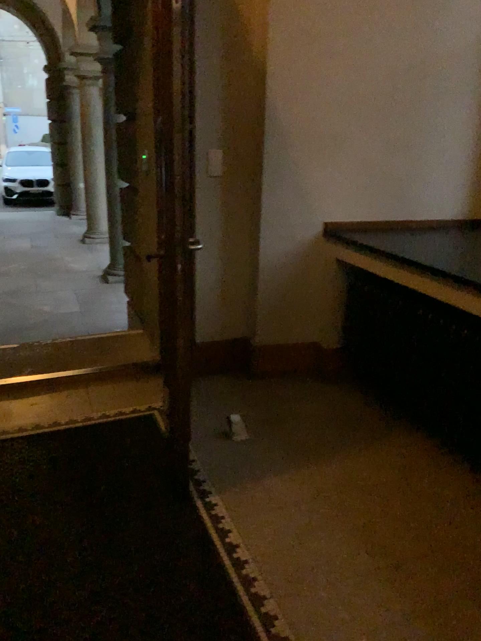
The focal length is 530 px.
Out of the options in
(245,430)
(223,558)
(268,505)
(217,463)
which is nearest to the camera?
(223,558)

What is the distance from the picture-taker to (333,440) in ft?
8.53

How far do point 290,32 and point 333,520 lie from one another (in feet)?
7.59

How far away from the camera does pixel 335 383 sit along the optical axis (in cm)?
318

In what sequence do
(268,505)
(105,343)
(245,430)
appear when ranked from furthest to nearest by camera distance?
1. (105,343)
2. (245,430)
3. (268,505)

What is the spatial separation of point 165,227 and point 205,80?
1310mm

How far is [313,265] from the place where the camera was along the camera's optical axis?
3.12m

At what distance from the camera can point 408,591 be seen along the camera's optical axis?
1748mm

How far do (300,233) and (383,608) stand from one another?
1.95 m

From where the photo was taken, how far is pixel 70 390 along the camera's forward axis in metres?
3.00

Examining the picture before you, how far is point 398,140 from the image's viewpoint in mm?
2977

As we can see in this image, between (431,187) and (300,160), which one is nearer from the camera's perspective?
(300,160)

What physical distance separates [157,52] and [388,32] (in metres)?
1.63

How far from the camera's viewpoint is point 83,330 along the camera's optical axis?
456 centimetres

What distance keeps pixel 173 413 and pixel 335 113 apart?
6.05 ft

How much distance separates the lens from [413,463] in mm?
2434

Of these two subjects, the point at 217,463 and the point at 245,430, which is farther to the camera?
the point at 245,430

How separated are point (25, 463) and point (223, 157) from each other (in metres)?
1.84

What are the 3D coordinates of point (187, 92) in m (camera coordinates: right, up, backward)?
(-0.17, 0.72, -1.72)

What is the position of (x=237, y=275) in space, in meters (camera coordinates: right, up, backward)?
(-0.01, 0.23, -3.18)

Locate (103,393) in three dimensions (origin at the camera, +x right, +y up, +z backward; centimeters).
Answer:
(-77, -45, -298)

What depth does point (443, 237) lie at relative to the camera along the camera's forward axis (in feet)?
10.6
